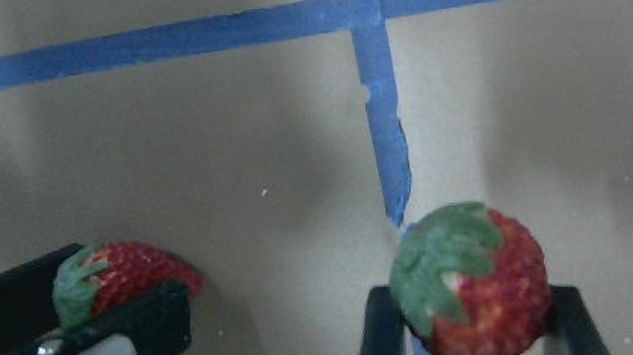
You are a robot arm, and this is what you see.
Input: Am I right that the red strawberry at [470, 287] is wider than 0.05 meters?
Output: no
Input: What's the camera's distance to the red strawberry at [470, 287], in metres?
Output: About 0.134 meters from the camera.
